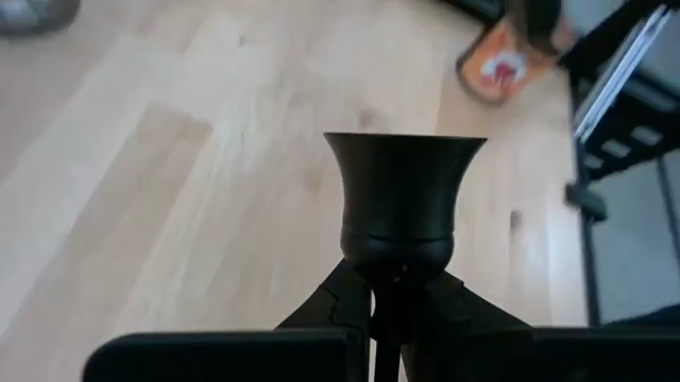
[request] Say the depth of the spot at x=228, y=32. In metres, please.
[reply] 0.305
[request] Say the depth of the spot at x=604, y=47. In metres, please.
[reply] 0.436
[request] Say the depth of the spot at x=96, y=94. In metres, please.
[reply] 0.246
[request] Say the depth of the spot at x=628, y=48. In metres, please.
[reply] 0.405
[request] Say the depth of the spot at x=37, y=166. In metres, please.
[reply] 0.217
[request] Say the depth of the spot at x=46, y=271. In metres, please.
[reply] 0.199
